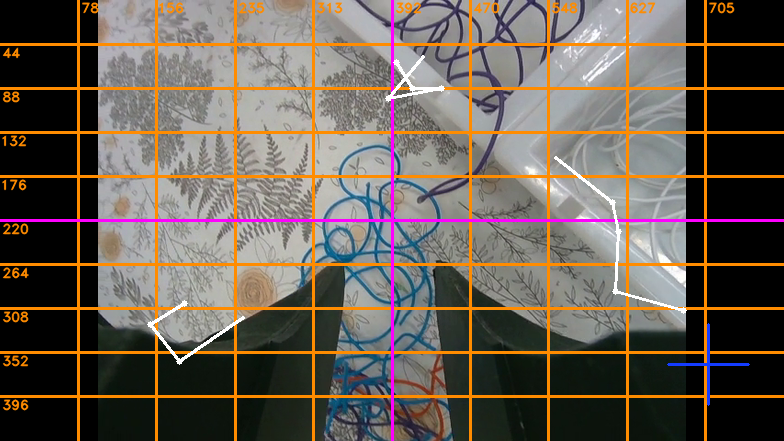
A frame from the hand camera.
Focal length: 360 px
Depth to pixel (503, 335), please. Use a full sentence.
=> The distance between the lens and pixel (503, 335) is 75 mm.
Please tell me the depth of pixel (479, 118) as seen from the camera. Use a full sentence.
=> From the viewpoint of this photo, pixel (479, 118) is 141 mm away.
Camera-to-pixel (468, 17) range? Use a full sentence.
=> From the look of it, pixel (468, 17) is 216 mm from the camera.
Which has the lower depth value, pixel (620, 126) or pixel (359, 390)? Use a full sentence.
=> Out of pixel (620, 126) and pixel (359, 390), closest to the camera is pixel (620, 126).
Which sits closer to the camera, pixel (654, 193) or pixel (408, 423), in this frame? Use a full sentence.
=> Depth-wise, of pixel (654, 193) and pixel (408, 423), the nearer is pixel (654, 193).
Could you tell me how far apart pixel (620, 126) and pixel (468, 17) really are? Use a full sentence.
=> As the crow flies, pixel (620, 126) to pixel (468, 17) is 108 mm.
